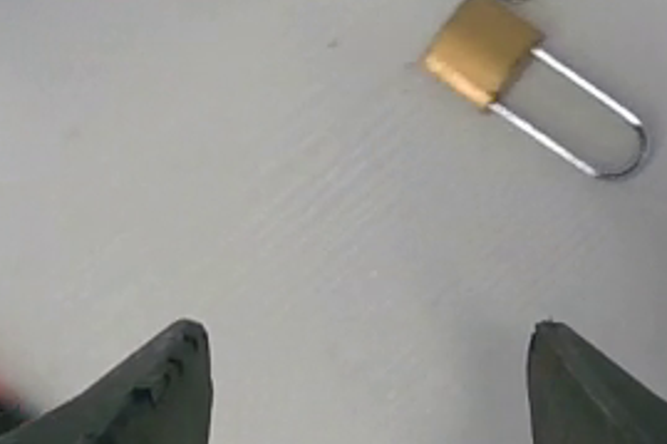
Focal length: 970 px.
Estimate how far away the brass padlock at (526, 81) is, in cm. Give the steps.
True size ≈ 7.3 cm
Edges: (445, 22), (642, 165)
Apparent size = sqrt((642 - 445)^2 + (165 - 22)^2) = 243 px
Distance from the camera = focal length * true size / apparent size = 970 * 7.3 / 243 = 29.1 cm
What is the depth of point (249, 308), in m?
0.31
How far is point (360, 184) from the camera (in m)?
0.31
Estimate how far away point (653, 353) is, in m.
0.28
